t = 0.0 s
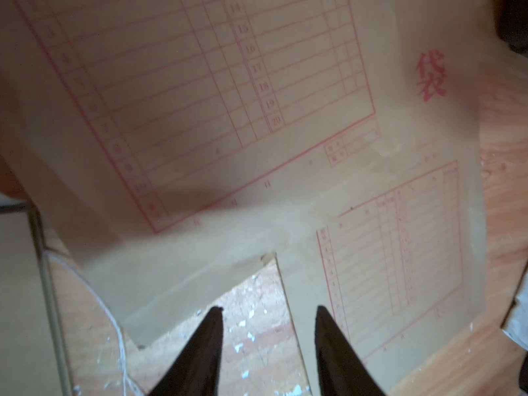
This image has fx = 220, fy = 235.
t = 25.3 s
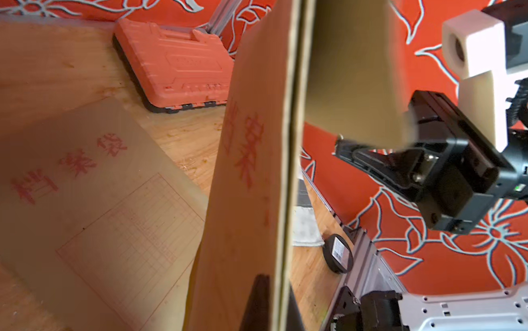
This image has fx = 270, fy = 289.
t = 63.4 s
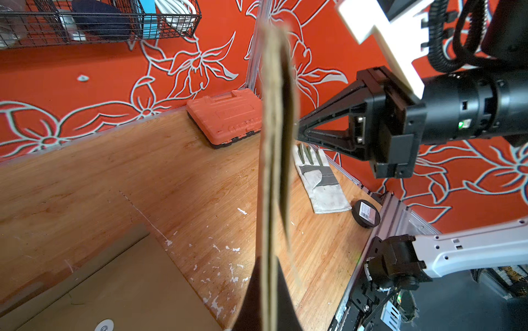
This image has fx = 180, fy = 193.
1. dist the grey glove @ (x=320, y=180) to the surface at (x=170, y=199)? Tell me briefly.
About 45 cm apart.
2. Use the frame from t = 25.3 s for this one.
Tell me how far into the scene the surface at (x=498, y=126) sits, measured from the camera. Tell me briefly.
Roughly 19 cm.
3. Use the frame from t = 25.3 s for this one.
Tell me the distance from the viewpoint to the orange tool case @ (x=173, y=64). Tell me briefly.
54 cm or so.
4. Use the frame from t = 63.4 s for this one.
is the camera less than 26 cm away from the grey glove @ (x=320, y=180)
No.
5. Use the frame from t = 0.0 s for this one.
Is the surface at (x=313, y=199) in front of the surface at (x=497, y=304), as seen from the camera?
Yes.
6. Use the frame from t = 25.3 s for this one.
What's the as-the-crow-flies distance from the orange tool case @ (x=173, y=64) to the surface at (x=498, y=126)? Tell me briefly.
The distance is about 53 cm.
